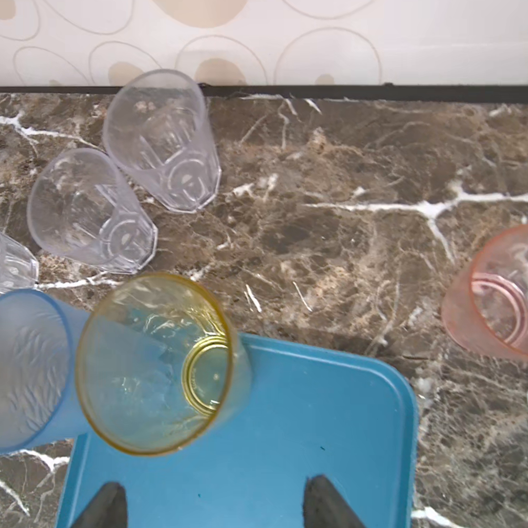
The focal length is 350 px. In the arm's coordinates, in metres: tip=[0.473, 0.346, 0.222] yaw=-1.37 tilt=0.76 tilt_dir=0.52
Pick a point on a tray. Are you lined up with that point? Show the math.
Tray: pixel (329, 414)
Going straight down, the gripper lands at: (284, 427)
Error right in the picture ≈ 0.035 m
Error up in the picture ≈ 0.010 m
Picture right, in the arm's axes = (cos(yaw), sin(yaw)) = (cos(-1.37), sin(-1.37)) = (0.199, -0.980)
Picture up, in the arm's axes = (-sin(yaw), cos(yaw)) = (0.980, 0.199)
Move = error right × picture right + error up × picture up = 0.035 × (0.199, -0.980) + 0.010 × (0.980, 0.199) = (0.017, -0.032) m
Goal = tip + move = (0.473, 0.346) + (0.017, -0.032) = (0.490, 0.314) m
Distance to move = √(0.017² + (-0.032)²) = 0.036 m
Lined up (within 0.02 m)? 0.036 ≥ 0.02, so no
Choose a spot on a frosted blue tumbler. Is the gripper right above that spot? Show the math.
Frosted blue tumbler: pixel (1, 405)
Going straight down, the gripper lands at: (284, 427)
Error right in the picture ≈ -0.155 m
Error up in the picture ≈ 0.018 m
Picture right, in the arm's axes = (cos(yaw), sin(yaw)) = (cos(-1.37), sin(-1.37)) = (0.199, -0.980)
Picture up, in the arm's axes = (-sin(yaw), cos(yaw)) = (0.980, 0.199)
Move = error right × picture right + error up × picture up = -0.155 × (0.199, -0.980) + 0.018 × (0.980, 0.199) = (-0.013, 0.155) m
Goal = tip + move = (0.473, 0.346) + (-0.013, 0.155) = (0.460, 0.501) m
Distance to move = √((-0.013)² + 0.155²) = 0.156 m
Lined up (within 0.02 m)? 0.156 ≥ 0.02, so no
